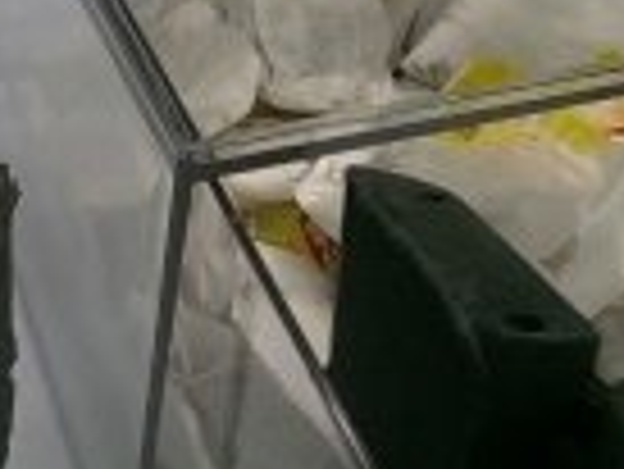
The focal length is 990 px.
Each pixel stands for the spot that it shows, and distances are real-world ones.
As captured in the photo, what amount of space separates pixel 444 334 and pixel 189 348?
0.162 ft

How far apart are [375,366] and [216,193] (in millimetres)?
22

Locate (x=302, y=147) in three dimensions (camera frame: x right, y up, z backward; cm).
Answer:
(-0.1, 0.8, -8.8)

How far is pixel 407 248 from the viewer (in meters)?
0.088

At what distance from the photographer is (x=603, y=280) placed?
0.512ft

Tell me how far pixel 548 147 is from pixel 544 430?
0.085 meters

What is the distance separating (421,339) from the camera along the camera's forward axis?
0.086 metres

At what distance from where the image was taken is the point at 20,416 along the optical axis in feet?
0.669

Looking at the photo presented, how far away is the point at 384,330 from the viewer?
0.092 meters

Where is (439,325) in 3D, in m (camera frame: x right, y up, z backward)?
(0.009, -0.007, -0.082)

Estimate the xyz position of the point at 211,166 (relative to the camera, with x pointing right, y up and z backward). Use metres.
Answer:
(-0.010, 0.007, -0.098)

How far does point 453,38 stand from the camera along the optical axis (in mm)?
217

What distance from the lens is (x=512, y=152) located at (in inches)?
6.13

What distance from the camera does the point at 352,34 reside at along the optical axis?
216 millimetres

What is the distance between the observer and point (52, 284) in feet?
0.611
